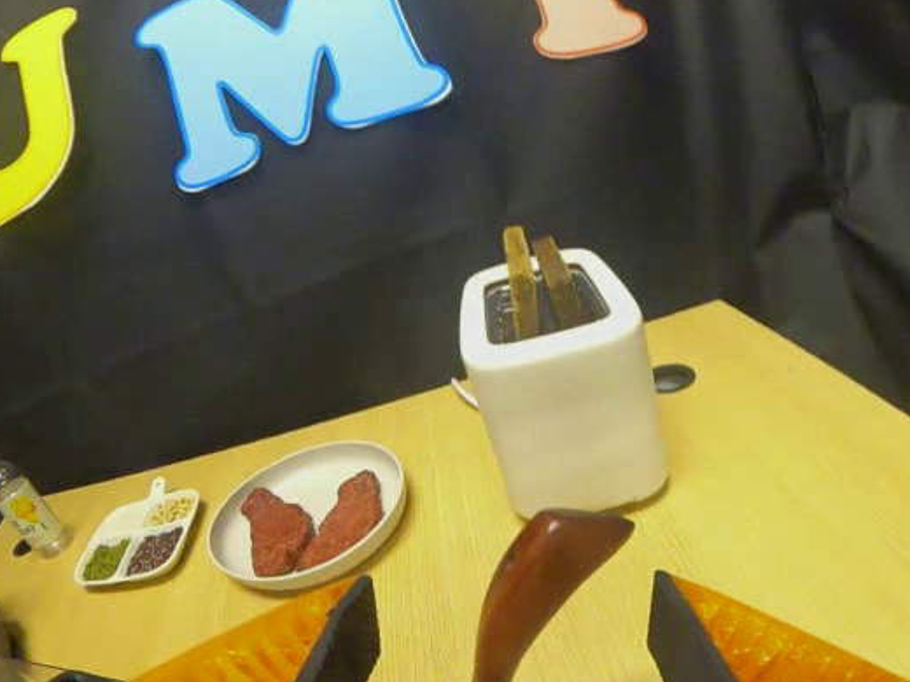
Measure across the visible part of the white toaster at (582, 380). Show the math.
Physical size ≈ 11.3 cm
Edges: (476, 401), (651, 367)
Apparent size = √((651 − 476)² + (401 − 367)²) = 178 px
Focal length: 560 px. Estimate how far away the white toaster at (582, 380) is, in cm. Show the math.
Distance from the camera = focal length × physical size ÷ apparent size = 560 × 11.3 ÷ 178 = 35.6 cm
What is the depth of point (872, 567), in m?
0.265
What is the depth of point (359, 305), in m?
0.677
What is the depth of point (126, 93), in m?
0.514
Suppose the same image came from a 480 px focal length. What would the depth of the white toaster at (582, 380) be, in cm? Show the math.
Distance from the camera = focal length × physical size ÷ apparent size = 480 × 11.3 ÷ 178 = 30.5 cm
